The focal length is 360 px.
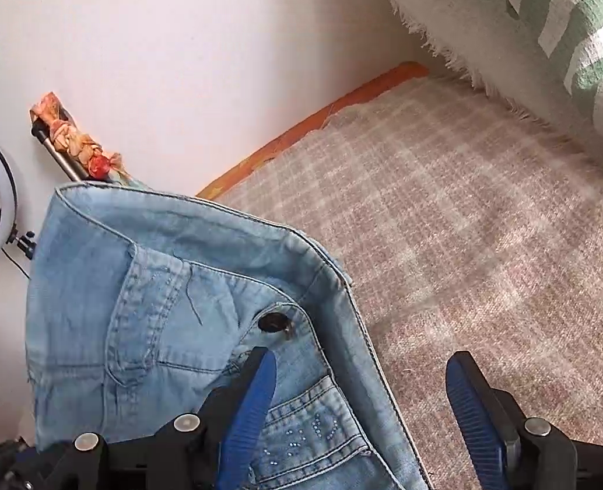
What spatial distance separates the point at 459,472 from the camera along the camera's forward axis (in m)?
0.146

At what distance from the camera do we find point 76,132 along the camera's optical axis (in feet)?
1.498

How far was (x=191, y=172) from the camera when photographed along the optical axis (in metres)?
0.595

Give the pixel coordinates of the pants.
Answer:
[213,322]

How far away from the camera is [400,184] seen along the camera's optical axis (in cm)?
31.7

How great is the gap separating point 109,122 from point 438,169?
51.1cm

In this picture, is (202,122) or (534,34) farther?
(202,122)

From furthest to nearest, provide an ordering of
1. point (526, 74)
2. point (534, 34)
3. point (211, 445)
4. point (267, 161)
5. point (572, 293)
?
point (267, 161) → point (526, 74) → point (534, 34) → point (572, 293) → point (211, 445)

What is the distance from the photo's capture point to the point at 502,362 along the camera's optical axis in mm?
169

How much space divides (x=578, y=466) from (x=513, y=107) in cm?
34.8

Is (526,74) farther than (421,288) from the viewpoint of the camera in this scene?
Yes

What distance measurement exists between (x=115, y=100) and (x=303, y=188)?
1.184 ft

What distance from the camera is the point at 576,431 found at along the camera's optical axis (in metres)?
0.121

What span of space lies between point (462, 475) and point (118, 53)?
63.2 cm

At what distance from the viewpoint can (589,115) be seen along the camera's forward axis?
202 millimetres

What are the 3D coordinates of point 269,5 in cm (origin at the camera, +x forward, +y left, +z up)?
(44.4, 6.1, 35.1)

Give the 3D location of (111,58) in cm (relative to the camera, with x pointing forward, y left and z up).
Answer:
(44.8, 30.7, 28.6)

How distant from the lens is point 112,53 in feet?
1.457
